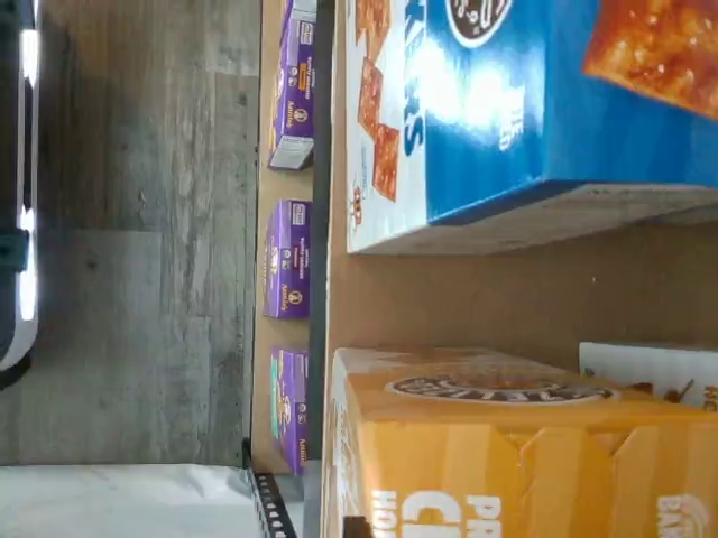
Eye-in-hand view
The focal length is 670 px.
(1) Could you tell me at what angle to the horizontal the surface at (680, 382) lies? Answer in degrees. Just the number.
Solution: 89
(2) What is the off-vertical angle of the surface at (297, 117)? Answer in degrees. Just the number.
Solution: 86
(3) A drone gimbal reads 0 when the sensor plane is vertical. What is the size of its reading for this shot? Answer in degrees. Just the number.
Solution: 78
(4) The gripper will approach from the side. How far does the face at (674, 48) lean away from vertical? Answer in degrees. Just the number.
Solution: 84
